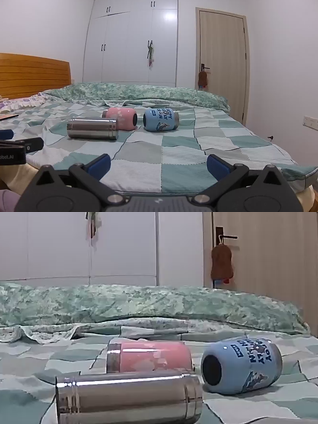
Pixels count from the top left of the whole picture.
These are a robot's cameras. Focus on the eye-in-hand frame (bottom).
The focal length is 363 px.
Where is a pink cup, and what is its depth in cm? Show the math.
Position in the image: (150, 357)
Opposite edges: (106, 356), (190, 354)
Apparent span = √((190 − 106)² + (356 − 354)²) = 84 px
True span ≈ 11.8 cm
Distance from the camera = focal length × true span / apparent span = 363 × 11.8 / 84 = 51.0 cm
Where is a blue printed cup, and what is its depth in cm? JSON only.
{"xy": [242, 364], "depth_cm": 49.8}
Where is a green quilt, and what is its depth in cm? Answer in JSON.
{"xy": [70, 306], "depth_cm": 118.4}
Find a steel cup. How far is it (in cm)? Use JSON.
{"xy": [129, 404], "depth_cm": 36.1}
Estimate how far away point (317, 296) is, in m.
2.26
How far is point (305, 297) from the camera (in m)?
2.26
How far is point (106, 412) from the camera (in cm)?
35.5
